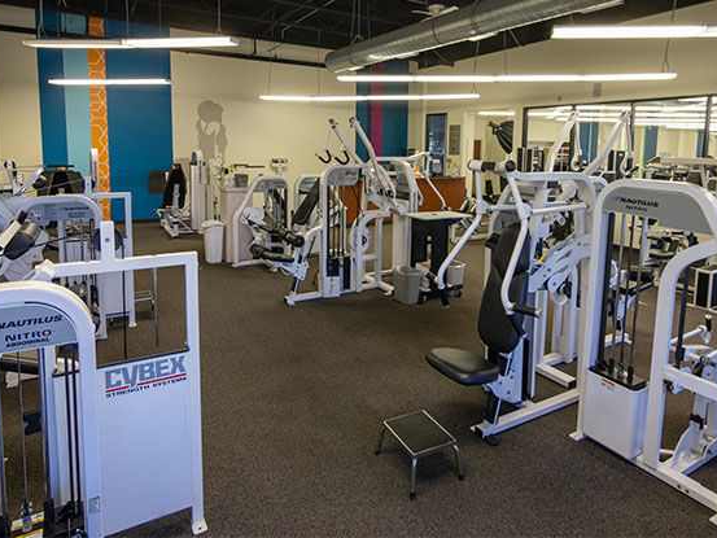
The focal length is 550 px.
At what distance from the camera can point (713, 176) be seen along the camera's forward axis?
694 cm

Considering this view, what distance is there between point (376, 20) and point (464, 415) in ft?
27.1

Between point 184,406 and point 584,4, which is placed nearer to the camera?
point 184,406

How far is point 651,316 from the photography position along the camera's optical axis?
18.1 ft

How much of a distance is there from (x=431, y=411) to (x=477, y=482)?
805mm

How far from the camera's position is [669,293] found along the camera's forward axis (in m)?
2.64

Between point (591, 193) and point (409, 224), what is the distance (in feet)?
9.74

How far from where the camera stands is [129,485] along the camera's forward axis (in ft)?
7.49

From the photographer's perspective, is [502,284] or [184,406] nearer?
[184,406]

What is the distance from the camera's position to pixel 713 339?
4938mm

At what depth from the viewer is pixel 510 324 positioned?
3.09 m

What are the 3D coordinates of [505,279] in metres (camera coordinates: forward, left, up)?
(2.98, -0.80, -0.06)

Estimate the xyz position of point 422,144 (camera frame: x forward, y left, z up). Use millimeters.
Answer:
(13445, -1555, 3030)

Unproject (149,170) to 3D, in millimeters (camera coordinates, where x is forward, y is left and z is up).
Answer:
(11210, 4155, 1966)

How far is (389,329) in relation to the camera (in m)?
5.20

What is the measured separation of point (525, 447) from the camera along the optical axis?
314 centimetres

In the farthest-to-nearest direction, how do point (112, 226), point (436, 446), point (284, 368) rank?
1. point (284, 368)
2. point (436, 446)
3. point (112, 226)

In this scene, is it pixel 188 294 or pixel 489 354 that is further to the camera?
pixel 489 354

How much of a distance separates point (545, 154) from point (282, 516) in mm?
9153

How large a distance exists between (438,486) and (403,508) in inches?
10.4

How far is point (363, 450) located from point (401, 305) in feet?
9.78

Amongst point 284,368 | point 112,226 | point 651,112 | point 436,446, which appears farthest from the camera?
point 651,112

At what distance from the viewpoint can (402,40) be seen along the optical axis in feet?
25.3
